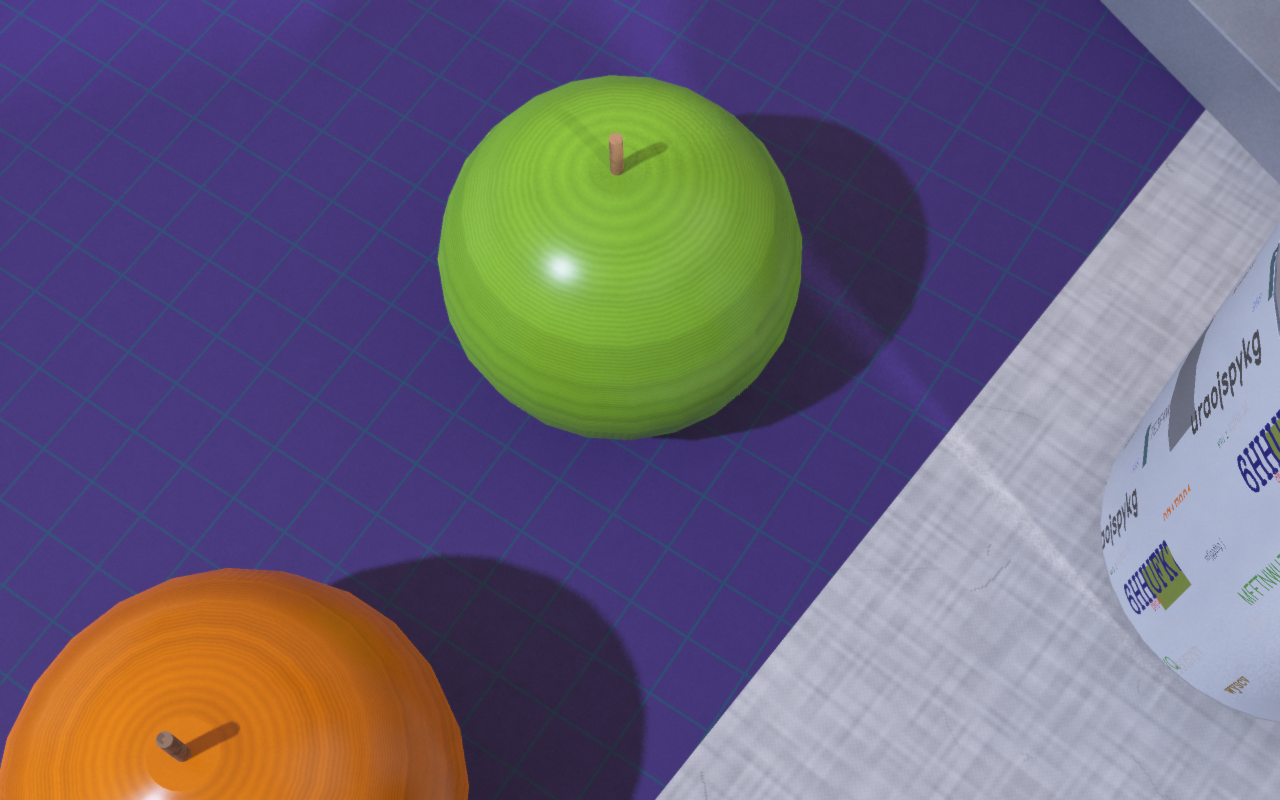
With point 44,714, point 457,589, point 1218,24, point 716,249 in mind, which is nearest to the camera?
point 44,714

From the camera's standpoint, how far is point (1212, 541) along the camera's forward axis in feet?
0.90

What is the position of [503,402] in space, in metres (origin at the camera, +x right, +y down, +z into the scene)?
(-0.029, 0.001, 0.346)

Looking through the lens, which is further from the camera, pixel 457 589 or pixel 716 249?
pixel 457 589

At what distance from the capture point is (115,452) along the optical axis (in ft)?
1.12

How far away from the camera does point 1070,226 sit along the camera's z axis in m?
0.36

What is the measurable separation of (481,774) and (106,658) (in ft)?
0.28

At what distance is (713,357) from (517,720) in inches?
3.28

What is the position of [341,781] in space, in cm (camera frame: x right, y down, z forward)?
(-4.6, 5.9, 24.8)

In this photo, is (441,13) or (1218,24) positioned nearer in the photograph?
(1218,24)

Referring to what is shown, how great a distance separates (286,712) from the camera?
24.8 centimetres

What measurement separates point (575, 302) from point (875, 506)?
8.6cm

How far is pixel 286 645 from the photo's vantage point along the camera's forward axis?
25.6 centimetres

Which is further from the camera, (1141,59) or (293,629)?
(1141,59)

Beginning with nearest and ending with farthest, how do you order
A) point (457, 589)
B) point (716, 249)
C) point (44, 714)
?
point (44, 714), point (716, 249), point (457, 589)

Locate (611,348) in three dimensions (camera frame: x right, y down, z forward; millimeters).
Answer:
(-5, -9, 291)

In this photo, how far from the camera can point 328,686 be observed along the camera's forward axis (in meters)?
0.25

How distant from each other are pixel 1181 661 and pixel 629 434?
4.54 inches

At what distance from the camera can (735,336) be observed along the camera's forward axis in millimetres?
299

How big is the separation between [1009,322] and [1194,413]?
85mm

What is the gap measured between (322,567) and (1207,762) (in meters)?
0.18

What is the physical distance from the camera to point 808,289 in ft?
1.17

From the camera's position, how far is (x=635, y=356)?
0.29 m
